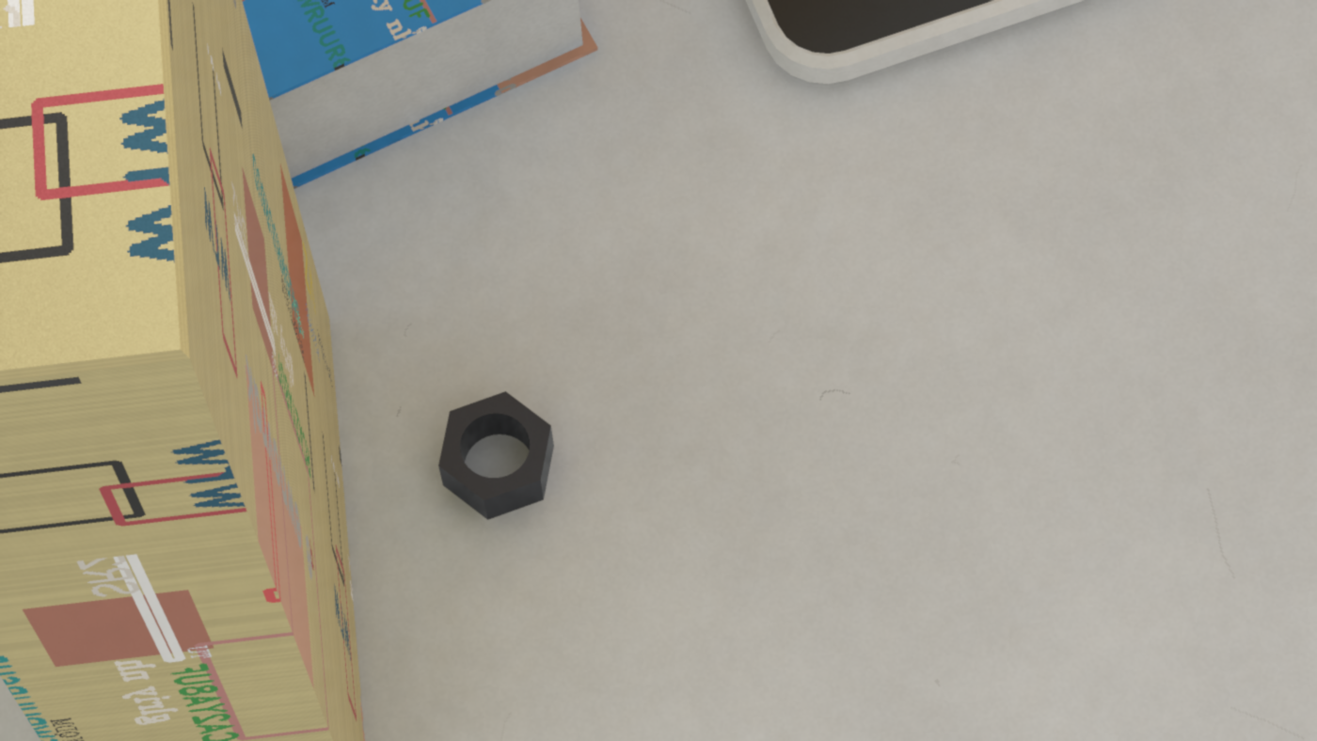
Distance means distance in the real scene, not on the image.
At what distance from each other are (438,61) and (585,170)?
0.100 feet

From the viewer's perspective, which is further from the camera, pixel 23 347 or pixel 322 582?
pixel 322 582

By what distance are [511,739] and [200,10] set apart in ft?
0.517

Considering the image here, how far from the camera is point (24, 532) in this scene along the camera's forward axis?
0.380m

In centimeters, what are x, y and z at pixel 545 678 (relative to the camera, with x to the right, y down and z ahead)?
(-1.7, 4.7, 51.9)

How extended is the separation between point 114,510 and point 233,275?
0.035 m

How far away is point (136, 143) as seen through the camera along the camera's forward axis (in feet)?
1.158

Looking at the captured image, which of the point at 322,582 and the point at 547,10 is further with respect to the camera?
the point at 547,10

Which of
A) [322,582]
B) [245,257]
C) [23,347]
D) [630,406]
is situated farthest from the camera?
[630,406]

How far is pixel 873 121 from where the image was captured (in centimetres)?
55.7

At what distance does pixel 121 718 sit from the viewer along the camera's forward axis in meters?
0.441

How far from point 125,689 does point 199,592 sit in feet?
0.111

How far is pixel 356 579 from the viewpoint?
527mm

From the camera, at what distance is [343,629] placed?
500 millimetres

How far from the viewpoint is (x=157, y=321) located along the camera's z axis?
13.57 inches

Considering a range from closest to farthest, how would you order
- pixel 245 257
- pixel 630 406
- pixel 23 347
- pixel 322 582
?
1. pixel 23 347
2. pixel 245 257
3. pixel 322 582
4. pixel 630 406

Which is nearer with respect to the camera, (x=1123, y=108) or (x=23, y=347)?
(x=23, y=347)

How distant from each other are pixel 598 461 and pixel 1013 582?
6.7cm

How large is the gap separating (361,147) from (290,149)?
1.5cm

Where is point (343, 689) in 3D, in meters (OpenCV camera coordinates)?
(-0.045, 0.046, 0.487)

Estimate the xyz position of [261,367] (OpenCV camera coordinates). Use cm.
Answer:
(-4.9, 0.0, 42.0)

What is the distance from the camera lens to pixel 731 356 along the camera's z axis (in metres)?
0.540

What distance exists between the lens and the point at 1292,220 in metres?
0.547
